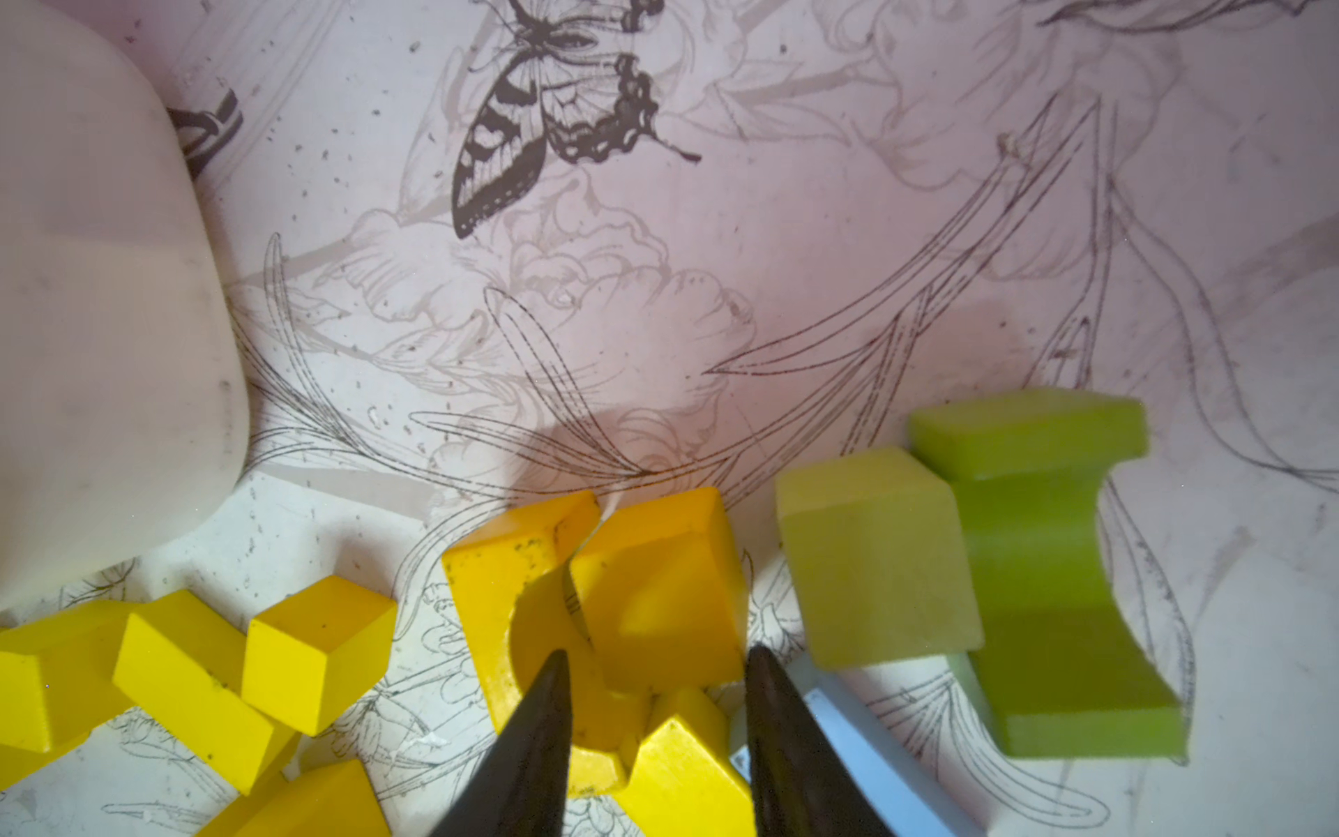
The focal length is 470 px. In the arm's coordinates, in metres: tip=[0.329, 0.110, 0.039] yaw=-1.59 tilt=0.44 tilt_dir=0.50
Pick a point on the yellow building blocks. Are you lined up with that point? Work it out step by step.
Yellow building blocks: at (658, 572)
Where the gripper would land: (661, 675)
Error right in the image ~ 0.000 m
Error up in the image ~ 0.021 m
Image right, in the arm's axes = (cos(yaw), sin(yaw)) = (cos(-1.59), sin(-1.59)) = (-0.019, -1.000)
Image up, in the arm's axes = (-sin(yaw), cos(yaw)) = (1.000, -0.019)
Move = error right * image right + error up * image up = 0.000 * (-0.019, -1.000) + 0.021 * (1.000, -0.019) = (0.021, 0.000) m
Goal = tip + move = (0.329, 0.110) + (0.021, 0.000) = (0.350, 0.110) m
Distance to move = sqrt(0.021**2 + 0.000**2) = 0.021 m
Lined up (within 0.02 m)? 0.021 >= 0.02, so no
